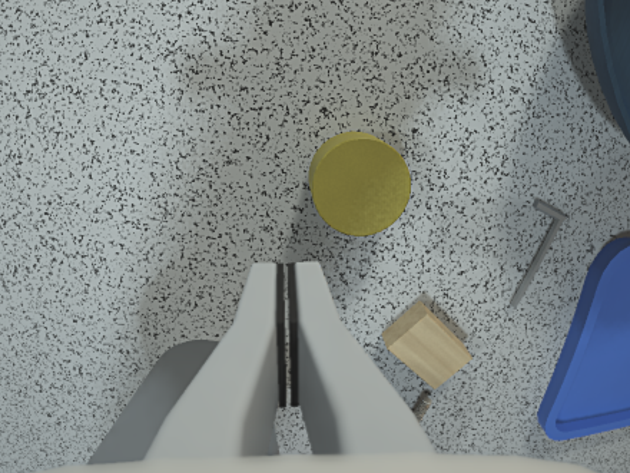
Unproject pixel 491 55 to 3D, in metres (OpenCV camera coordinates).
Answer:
(0.079, -0.078, 0.175)

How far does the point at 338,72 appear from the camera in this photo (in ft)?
0.570

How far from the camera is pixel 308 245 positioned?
7.78 inches

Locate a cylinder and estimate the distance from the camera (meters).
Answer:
(358, 184), 0.167 meters

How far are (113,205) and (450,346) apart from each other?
0.555 feet

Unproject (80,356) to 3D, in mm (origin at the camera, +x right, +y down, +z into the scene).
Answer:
(-123, 66, 210)

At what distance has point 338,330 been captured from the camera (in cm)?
8.2

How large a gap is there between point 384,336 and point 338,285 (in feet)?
0.114

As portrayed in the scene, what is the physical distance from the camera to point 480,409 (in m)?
0.239

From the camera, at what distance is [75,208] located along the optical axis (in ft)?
0.604

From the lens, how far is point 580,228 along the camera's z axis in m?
0.206

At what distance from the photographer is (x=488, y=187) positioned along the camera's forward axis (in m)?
0.195

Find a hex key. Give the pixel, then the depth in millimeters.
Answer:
[543, 248], 204 millimeters

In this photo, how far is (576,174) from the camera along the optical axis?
0.196 m

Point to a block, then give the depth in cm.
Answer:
[425, 346], 20.3 cm
